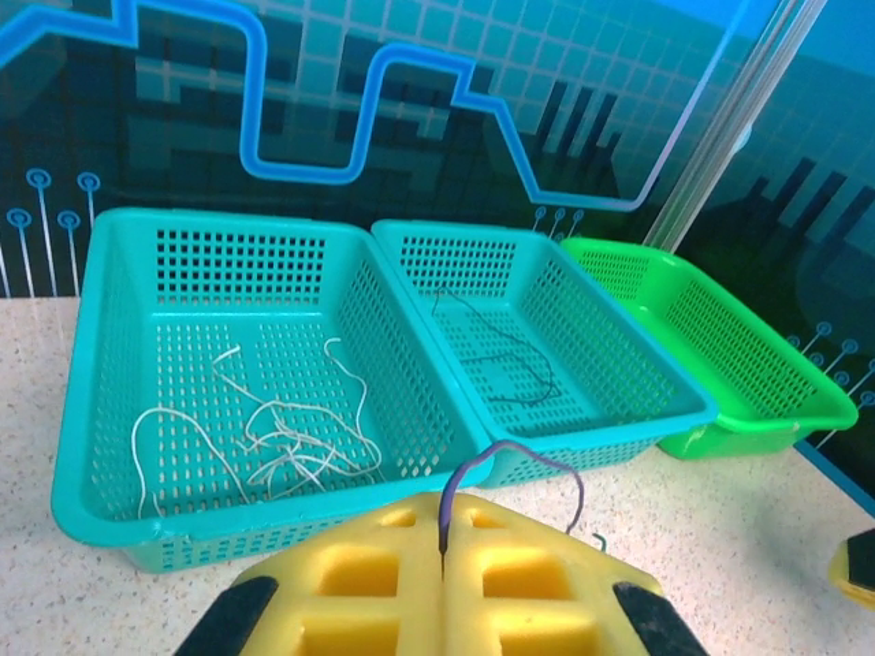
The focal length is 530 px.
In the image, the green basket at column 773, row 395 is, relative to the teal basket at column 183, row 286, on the right.
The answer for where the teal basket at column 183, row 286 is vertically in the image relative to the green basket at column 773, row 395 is up.
